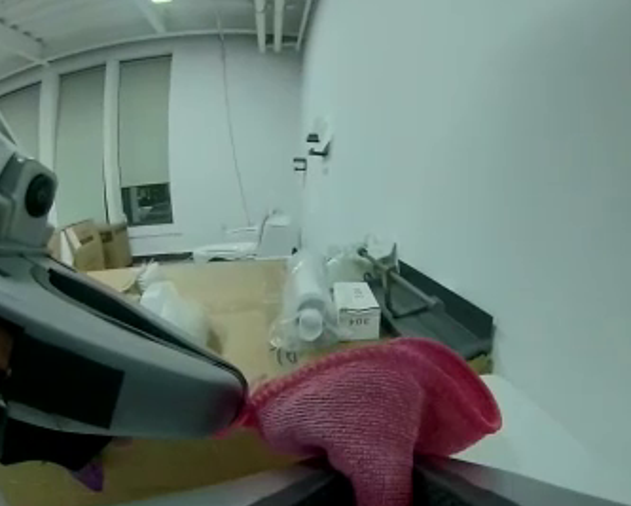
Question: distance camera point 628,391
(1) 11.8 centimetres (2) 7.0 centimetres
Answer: (1) 11.8 centimetres

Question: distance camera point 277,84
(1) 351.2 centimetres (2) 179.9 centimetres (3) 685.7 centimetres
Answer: (1) 351.2 centimetres

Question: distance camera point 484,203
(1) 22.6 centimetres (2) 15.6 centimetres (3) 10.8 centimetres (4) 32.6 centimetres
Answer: (4) 32.6 centimetres

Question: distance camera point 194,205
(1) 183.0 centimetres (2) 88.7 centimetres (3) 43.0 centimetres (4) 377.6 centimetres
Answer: (4) 377.6 centimetres

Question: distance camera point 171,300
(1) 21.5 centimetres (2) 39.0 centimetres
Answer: (2) 39.0 centimetres

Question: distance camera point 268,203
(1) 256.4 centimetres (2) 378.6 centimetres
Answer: (2) 378.6 centimetres

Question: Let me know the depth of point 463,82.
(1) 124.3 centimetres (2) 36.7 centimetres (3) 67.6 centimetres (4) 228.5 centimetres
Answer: (2) 36.7 centimetres

